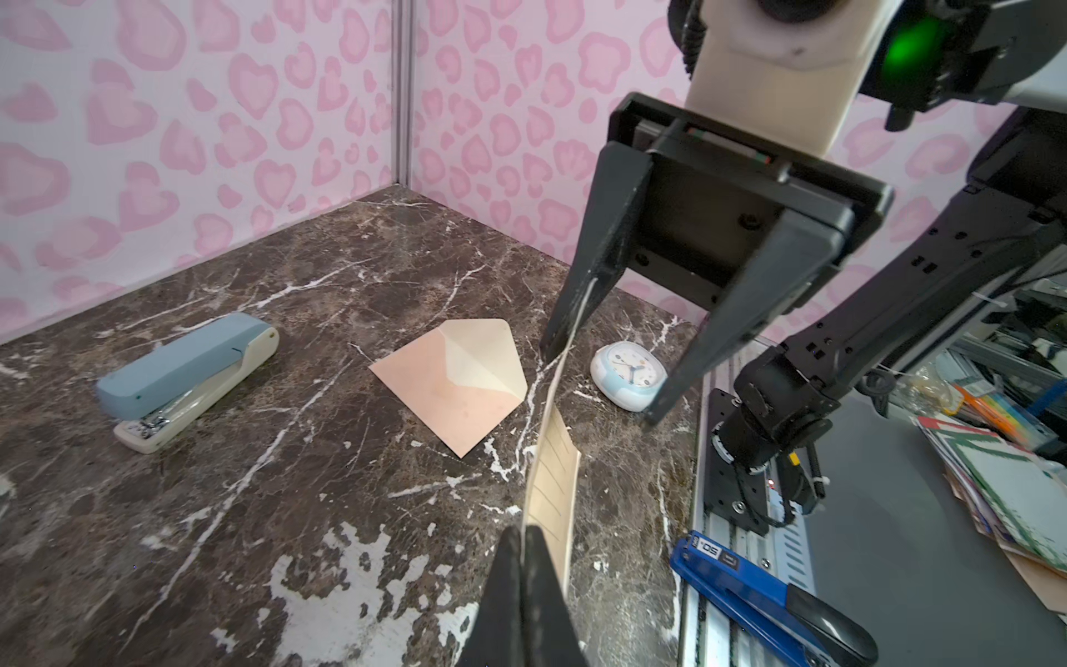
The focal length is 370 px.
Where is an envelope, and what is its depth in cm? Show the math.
Pixel: (453, 373)
Edges: (426, 333), (505, 416)
Span in pixels = sqrt((505 - 426)^2 + (416 - 333)^2) = 115 px
Real span: about 15.8 cm
Distance = focal length * real span / span in pixels = 370 * 15.8 / 115 = 50.8 cm
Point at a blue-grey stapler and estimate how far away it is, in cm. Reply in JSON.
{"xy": [164, 387], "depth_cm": 32.9}
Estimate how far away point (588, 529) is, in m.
0.381
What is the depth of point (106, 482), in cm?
31.5
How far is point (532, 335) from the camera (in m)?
0.572
